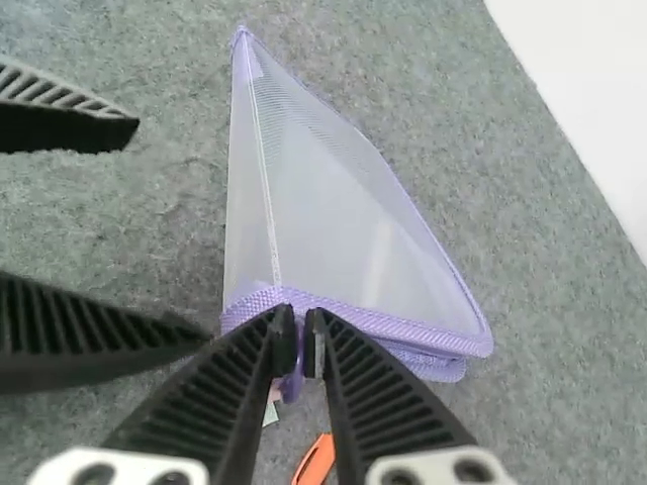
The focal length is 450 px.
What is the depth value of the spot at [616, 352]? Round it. 38cm
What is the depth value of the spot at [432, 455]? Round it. 8cm
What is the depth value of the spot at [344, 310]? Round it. 16cm
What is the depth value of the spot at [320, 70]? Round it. 36cm
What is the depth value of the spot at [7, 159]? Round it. 27cm
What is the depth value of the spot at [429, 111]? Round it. 39cm
